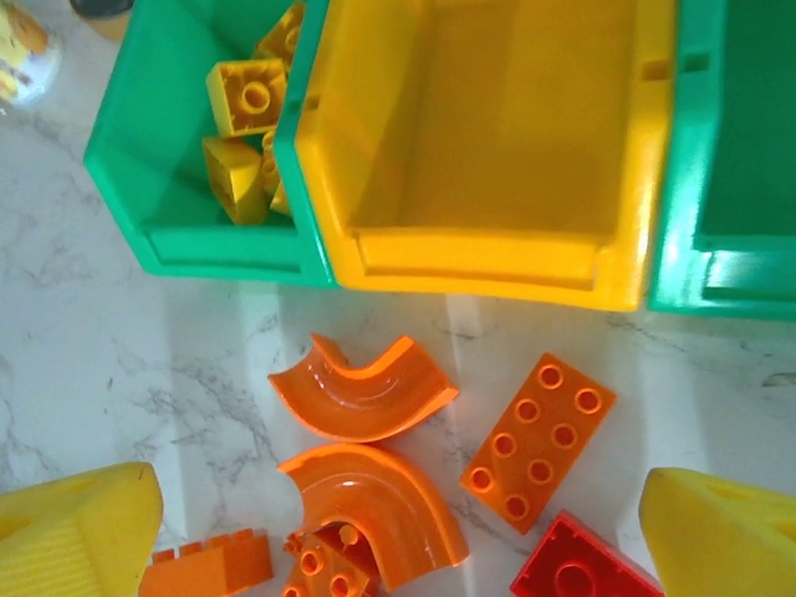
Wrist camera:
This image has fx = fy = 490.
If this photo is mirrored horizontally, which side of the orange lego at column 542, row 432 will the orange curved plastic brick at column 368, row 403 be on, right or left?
Right
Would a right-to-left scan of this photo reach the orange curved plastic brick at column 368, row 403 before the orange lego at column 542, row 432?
No
